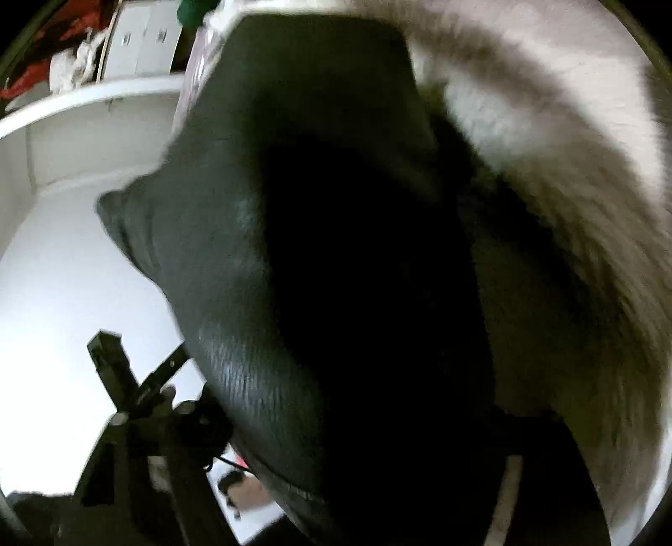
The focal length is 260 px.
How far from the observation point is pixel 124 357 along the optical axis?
27.1 cm
